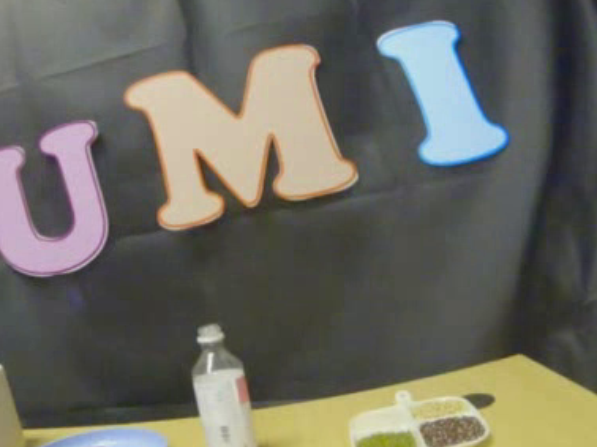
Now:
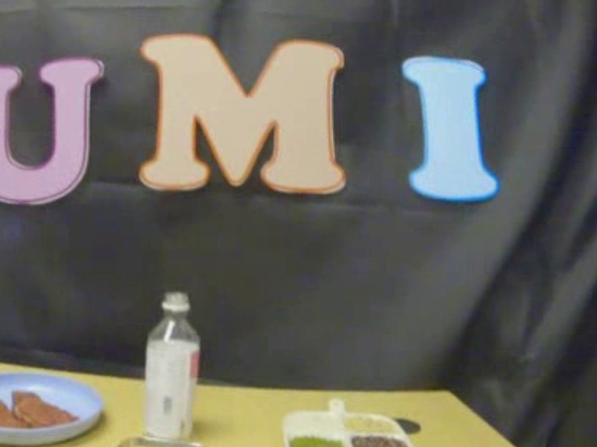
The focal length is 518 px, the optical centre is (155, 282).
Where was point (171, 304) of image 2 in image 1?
[205, 336]
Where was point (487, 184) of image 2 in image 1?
[496, 135]
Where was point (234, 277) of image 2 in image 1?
[276, 295]
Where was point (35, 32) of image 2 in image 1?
[24, 107]
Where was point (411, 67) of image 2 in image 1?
[385, 43]
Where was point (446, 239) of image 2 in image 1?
[473, 202]
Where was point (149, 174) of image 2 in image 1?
[167, 217]
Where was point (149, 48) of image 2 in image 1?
[132, 95]
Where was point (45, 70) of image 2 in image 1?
[43, 141]
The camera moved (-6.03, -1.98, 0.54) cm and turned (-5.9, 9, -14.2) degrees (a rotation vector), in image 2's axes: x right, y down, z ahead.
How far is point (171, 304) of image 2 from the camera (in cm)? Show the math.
In image 1: (205, 336)
Lens distortion: too large to triangulate
Depth by eye ≈ 56.1 cm
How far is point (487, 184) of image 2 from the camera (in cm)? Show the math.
In image 1: (496, 135)
Lens distortion: too large to triangulate
Depth by eye ≈ 73.8 cm
